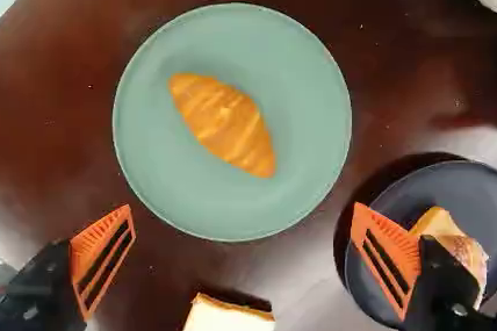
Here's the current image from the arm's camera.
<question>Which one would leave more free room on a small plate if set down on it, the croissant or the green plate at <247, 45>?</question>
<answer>The croissant.</answer>
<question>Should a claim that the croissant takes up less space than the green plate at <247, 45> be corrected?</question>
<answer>No.</answer>
